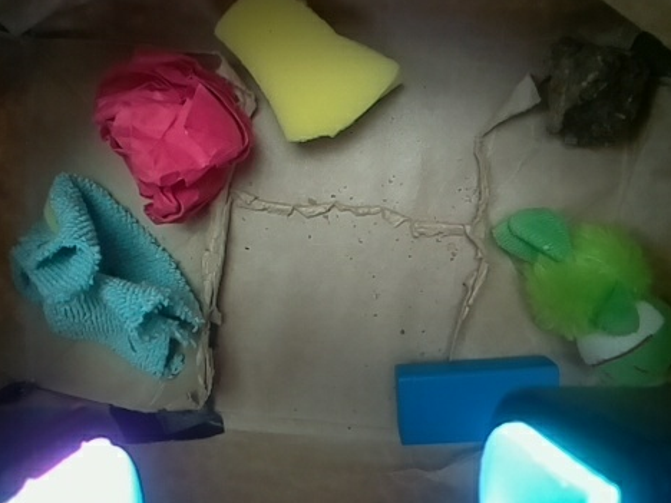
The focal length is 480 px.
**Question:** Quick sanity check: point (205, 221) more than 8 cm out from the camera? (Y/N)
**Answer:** Y

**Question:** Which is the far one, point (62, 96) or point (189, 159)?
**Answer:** point (62, 96)

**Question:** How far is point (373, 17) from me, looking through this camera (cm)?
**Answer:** 19.2

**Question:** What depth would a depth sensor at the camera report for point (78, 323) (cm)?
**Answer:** 16.8

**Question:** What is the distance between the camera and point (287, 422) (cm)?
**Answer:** 20.5

